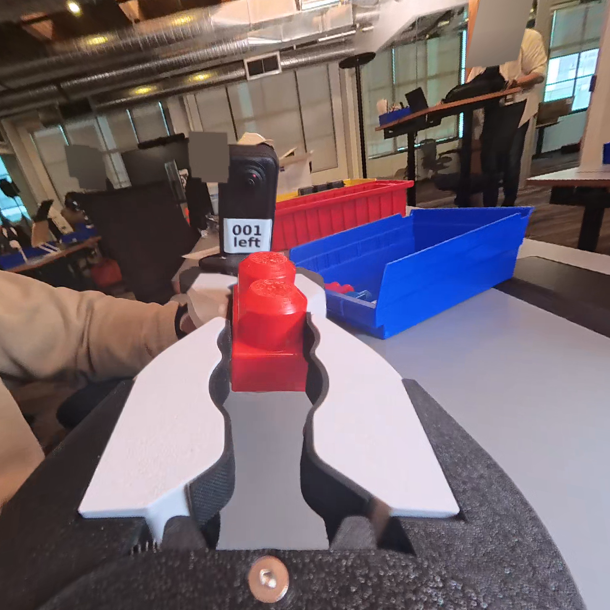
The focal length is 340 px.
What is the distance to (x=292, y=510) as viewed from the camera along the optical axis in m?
0.230

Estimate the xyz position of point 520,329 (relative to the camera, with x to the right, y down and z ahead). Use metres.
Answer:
(0.245, 0.033, 0.423)

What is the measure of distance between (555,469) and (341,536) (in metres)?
0.260

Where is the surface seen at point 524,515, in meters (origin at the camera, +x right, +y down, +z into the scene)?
(0.039, 0.039, 0.062)

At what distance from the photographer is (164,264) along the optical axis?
4.323 ft

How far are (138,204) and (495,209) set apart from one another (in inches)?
48.30

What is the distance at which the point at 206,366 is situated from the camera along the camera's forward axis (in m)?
0.095

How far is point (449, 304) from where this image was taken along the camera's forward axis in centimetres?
50.1

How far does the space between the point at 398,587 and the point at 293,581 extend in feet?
0.050

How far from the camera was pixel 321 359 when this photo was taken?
0.102 metres

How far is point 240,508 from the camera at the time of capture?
0.235m

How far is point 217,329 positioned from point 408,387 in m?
0.063

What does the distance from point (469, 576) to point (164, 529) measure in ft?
0.165

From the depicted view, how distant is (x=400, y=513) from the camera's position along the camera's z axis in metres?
0.061

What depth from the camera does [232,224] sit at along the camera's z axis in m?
0.276

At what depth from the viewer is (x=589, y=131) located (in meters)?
4.437

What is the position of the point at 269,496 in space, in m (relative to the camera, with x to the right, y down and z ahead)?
(-0.028, 0.148, 0.243)
